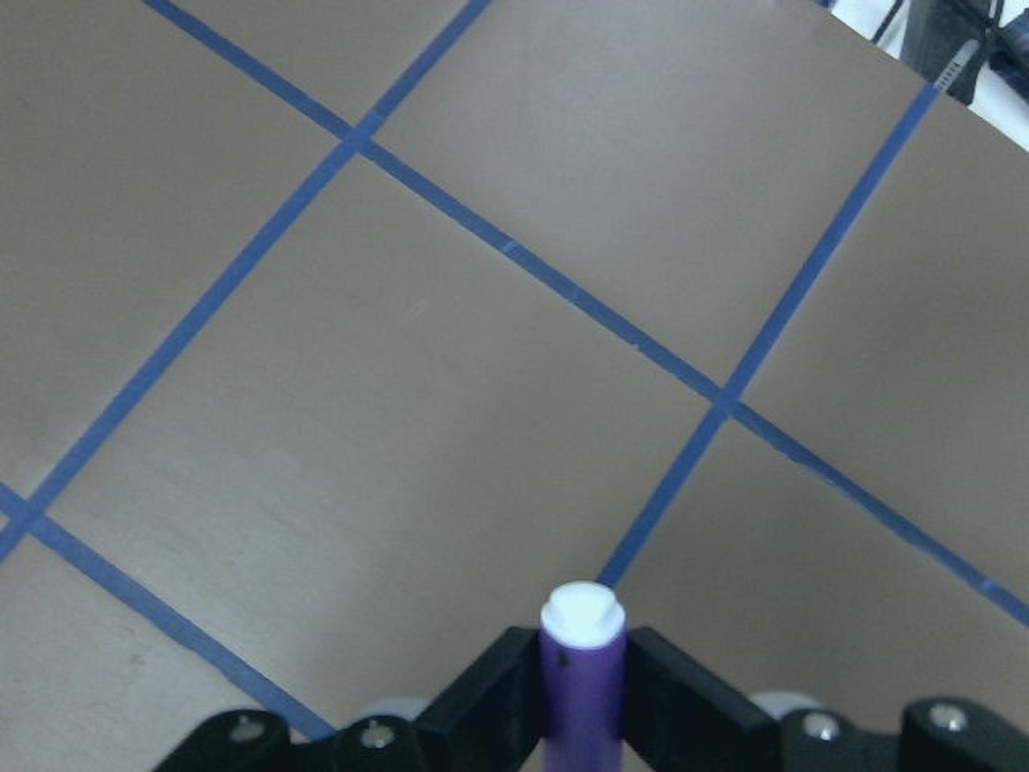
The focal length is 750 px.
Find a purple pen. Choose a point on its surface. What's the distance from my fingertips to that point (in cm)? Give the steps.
Where the fingertips would meet: at (576, 656), depth ≈ 16.0 cm
Purple pen: at (584, 615), depth ≈ 13.3 cm
Forward = object depth − fingertip depth = 13.3 − 16.0 = -2.7 cm
Right of the fingertips ≈ -0.1 cm
Down from the fingertips ≈ -1.7 cm
Straight-line distance = √(forward² + right² + down²) = √((-2.7)² + (-0.1)² + (-1.7)²) = 3.2 cm
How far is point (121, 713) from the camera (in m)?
0.329
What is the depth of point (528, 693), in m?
0.134
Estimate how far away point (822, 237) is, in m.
0.415
